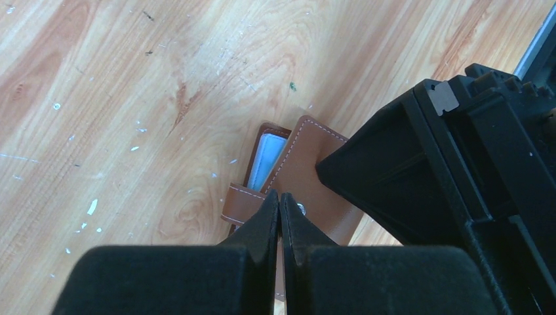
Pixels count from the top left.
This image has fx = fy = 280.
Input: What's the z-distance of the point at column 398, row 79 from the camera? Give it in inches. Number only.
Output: 8.0
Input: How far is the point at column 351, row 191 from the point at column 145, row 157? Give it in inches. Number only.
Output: 4.5
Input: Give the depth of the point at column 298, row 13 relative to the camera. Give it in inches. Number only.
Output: 6.8
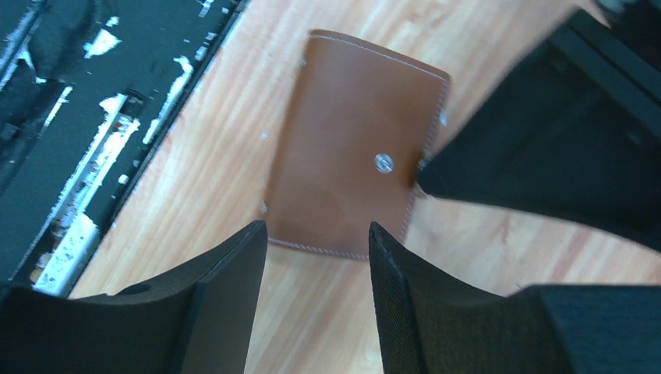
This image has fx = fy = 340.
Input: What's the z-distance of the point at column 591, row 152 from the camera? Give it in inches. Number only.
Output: 4.1
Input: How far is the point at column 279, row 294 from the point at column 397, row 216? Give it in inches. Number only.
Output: 3.1
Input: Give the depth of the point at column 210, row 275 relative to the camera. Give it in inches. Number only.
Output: 3.4
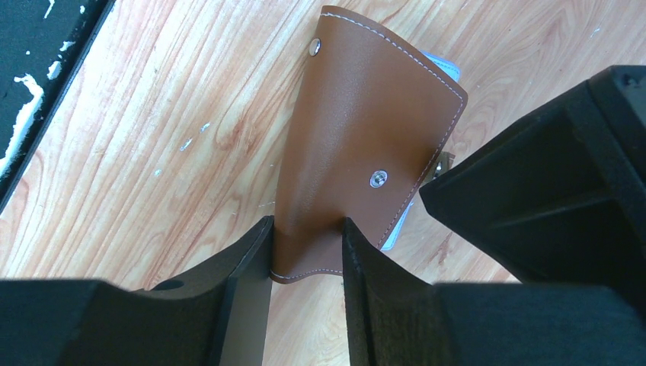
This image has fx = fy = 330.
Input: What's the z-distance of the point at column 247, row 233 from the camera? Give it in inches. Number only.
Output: 4.7
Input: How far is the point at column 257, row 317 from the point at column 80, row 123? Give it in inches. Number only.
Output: 3.8
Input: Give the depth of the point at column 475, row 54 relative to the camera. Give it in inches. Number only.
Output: 6.5
